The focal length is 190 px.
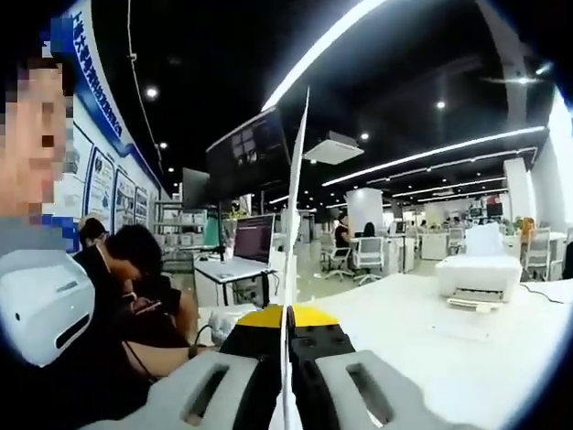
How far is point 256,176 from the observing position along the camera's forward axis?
887mm

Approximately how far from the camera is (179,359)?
28.1 centimetres

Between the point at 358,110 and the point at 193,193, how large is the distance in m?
2.638

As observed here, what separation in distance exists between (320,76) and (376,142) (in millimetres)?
2062

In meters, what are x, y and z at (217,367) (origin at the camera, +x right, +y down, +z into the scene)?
(-0.024, 0.052, 0.047)

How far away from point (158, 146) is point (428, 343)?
14.931 feet

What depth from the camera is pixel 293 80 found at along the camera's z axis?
164.0 centimetres

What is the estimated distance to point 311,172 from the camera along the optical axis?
16.636 feet

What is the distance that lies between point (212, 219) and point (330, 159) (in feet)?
9.676

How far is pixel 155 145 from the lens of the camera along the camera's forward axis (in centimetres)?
313.4

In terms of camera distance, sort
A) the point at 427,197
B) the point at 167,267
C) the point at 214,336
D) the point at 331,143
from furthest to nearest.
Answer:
the point at 427,197
the point at 167,267
the point at 331,143
the point at 214,336

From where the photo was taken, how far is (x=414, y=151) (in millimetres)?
3524

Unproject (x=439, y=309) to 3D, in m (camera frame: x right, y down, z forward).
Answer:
(0.566, 0.346, 0.476)

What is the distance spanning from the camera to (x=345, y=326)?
0.528m

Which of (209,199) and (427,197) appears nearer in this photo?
(209,199)

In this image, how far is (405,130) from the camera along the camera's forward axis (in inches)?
112.74

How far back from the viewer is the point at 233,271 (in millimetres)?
795

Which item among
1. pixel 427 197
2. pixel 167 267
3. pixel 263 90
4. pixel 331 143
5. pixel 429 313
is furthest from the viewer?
pixel 427 197

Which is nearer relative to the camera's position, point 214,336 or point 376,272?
point 214,336

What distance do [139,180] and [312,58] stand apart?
3586 mm

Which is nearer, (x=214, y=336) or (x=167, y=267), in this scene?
(x=214, y=336)

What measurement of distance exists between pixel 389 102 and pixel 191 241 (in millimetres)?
5148

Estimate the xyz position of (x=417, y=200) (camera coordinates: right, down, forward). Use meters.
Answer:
(4.099, -0.461, 5.009)
